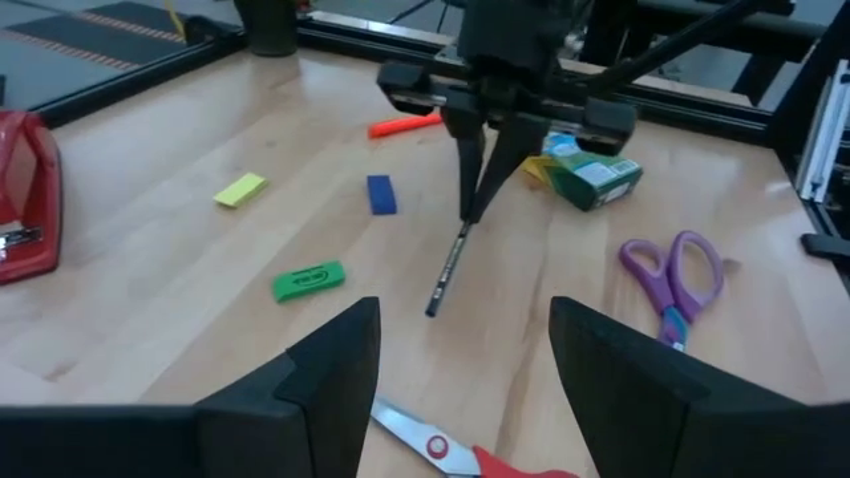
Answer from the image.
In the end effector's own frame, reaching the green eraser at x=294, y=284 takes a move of 101 mm to the left, 70 mm down and 166 mm forward.
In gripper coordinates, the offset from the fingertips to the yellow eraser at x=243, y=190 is 167 mm to the left, 27 mm down and 259 mm forward.
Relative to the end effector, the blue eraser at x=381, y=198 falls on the left.
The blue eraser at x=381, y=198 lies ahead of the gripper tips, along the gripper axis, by 265 mm.
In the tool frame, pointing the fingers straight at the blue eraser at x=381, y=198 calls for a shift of 51 mm to the left and 36 mm down.
